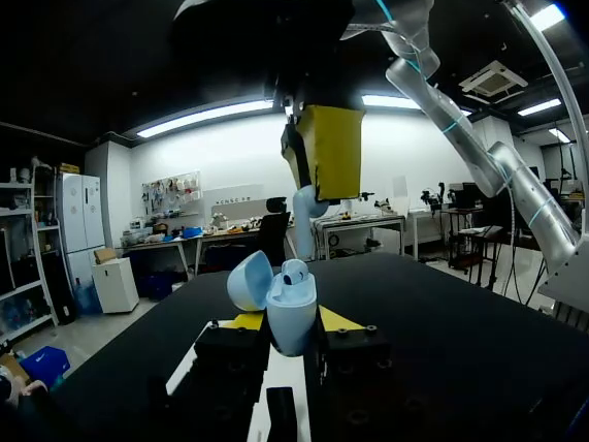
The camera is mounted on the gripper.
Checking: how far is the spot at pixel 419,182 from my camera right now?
around 3.06 m
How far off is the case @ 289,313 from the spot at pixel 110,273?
around 2.74 m
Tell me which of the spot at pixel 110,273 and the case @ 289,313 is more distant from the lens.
the spot at pixel 110,273
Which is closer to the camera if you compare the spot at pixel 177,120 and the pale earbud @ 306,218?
the pale earbud @ 306,218
